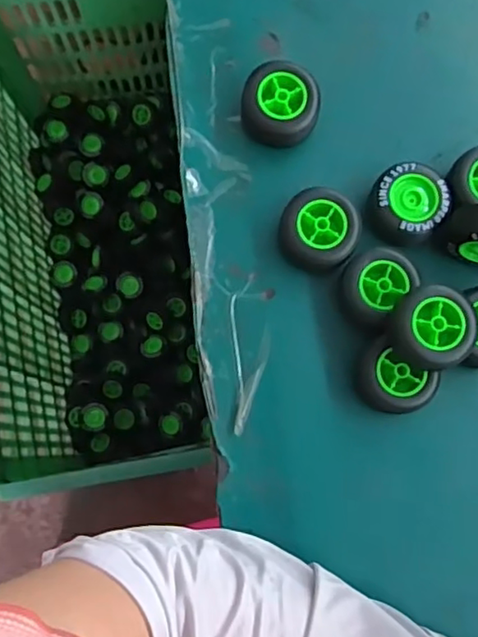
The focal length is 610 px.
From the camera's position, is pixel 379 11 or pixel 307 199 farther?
pixel 379 11

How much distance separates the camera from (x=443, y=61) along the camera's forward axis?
42.8cm

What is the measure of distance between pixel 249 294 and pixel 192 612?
7.52 inches

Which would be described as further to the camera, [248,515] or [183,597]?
[248,515]

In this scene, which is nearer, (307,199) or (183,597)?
(183,597)

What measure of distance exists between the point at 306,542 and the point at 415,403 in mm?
107

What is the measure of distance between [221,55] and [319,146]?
0.291 feet

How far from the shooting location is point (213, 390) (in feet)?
1.233

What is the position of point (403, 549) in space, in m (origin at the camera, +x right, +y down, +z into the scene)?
(0.100, 0.141, 0.360)

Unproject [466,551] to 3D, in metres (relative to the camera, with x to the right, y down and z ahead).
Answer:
(0.139, 0.143, 0.360)

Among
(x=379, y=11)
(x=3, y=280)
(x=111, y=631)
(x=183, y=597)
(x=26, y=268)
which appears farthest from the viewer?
(x=26, y=268)

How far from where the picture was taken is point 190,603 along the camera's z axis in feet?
0.940

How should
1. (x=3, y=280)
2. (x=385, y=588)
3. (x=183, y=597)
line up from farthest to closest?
(x=3, y=280)
(x=385, y=588)
(x=183, y=597)

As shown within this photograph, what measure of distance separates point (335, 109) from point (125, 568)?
0.314 m

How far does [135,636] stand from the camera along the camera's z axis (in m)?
0.265

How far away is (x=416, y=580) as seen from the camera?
14.05 inches

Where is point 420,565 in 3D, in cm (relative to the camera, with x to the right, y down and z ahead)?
(11.1, 15.1, 35.8)

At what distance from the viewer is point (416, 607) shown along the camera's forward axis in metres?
0.352

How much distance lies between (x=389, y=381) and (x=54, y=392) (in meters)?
0.677

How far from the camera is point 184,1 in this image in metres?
0.428

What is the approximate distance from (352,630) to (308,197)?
0.248 meters

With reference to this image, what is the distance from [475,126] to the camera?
42.0 cm

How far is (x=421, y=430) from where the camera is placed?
36.7 centimetres
